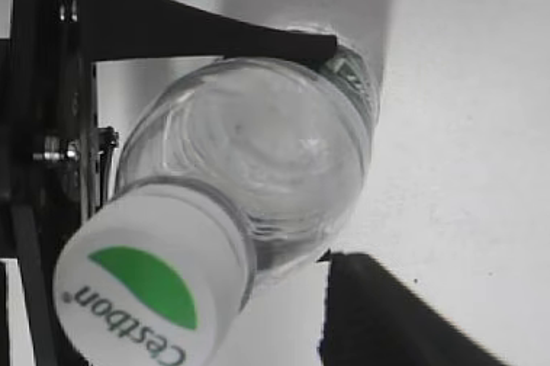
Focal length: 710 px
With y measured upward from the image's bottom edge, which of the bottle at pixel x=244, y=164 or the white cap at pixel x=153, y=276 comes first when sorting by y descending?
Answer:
the bottle
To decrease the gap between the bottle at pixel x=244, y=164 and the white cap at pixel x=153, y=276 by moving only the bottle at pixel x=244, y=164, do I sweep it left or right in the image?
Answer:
left
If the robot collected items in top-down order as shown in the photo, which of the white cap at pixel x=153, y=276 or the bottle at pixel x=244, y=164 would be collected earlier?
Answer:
the bottle
